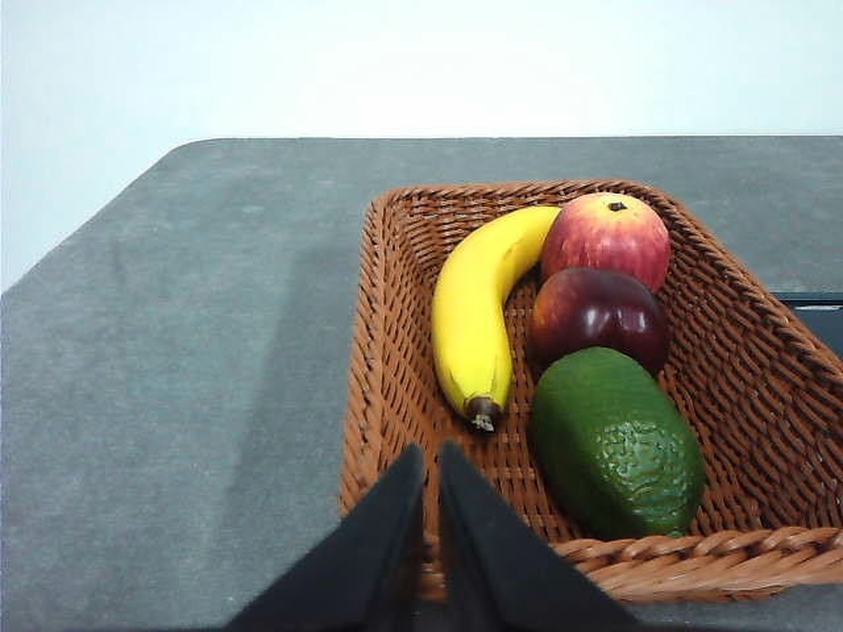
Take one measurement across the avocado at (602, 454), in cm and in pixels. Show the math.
Real size ≈ 5.8 cm
Endpoints: (546, 483), (681, 415)
Apparent size = sqrt((681 - 546)^2 + (483 - 415)^2) = 151 px
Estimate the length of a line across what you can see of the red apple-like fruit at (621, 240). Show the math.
Real size ≈ 6.3 cm
Endpoints: (550, 231), (669, 246)
Apparent size = sqrt((669 - 550)^2 + (246 - 231)^2) = 120 px
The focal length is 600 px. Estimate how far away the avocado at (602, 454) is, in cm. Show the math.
Depth = focal length * real size / apparent size = 600 * 5.8 / 151 = 23.0 cm
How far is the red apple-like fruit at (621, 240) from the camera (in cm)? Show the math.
Depth = focal length * real size / apparent size = 600 * 6.3 / 120 = 31.5 cm
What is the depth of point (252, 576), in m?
0.23
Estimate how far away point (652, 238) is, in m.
0.32
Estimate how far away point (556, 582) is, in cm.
7.4
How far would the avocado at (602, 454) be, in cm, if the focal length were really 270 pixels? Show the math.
Depth = focal length * real size / apparent size = 270 * 5.8 / 151 = 10.4 cm
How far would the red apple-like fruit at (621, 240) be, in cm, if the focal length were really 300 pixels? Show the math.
Depth = focal length * real size / apparent size = 300 * 6.3 / 120 = 15.8 cm
